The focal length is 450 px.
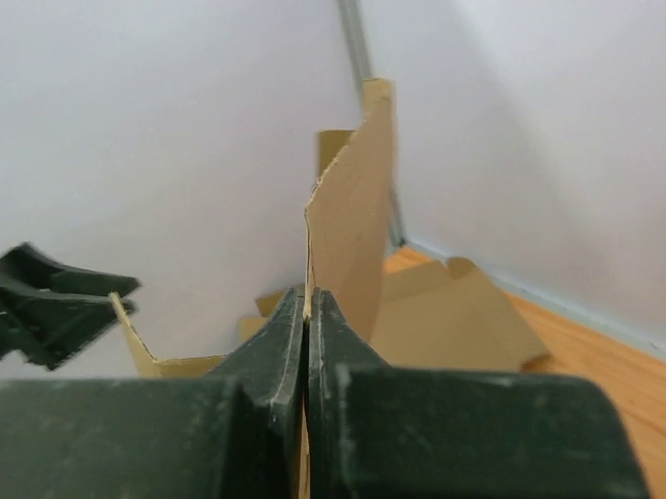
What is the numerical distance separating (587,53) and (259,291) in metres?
0.703

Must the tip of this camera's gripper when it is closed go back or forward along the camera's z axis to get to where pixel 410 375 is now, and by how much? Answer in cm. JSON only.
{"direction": "back", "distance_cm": 11.4}

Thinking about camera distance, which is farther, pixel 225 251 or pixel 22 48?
pixel 225 251

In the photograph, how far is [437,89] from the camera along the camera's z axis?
816mm

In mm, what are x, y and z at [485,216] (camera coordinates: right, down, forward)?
(299, -65, 896)

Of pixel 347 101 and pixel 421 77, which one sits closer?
pixel 421 77

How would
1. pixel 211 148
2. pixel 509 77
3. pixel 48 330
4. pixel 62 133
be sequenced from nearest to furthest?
1. pixel 48 330
2. pixel 62 133
3. pixel 509 77
4. pixel 211 148

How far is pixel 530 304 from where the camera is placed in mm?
869

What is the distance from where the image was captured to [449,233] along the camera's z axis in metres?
1.013

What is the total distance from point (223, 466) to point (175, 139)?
2.595 feet

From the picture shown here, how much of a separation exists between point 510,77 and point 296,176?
1.409 feet

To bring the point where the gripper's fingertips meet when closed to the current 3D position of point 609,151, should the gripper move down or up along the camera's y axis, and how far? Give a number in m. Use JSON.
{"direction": "up", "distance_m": 0.154}

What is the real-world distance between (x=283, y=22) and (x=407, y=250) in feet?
1.928

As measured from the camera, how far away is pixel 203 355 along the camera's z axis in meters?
0.929

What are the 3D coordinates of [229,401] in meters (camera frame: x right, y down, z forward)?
(-0.009, 0.013, 0.037)

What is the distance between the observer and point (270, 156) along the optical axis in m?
0.870

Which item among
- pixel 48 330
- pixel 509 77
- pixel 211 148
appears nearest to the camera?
pixel 48 330

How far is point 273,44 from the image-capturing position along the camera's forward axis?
2.620 feet

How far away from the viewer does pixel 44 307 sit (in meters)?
0.366

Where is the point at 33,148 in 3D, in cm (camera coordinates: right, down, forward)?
(-44.2, -15.0, 62.9)

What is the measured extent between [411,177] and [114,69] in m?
0.627

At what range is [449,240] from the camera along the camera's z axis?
3.374 ft

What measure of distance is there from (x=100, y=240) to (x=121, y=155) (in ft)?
0.488

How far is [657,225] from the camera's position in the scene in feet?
2.108

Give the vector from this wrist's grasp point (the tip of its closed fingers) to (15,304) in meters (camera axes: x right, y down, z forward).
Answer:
(-0.252, 0.029, 0.209)

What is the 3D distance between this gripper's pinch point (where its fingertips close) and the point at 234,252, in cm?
76.7

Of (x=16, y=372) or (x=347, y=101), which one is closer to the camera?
(x=16, y=372)
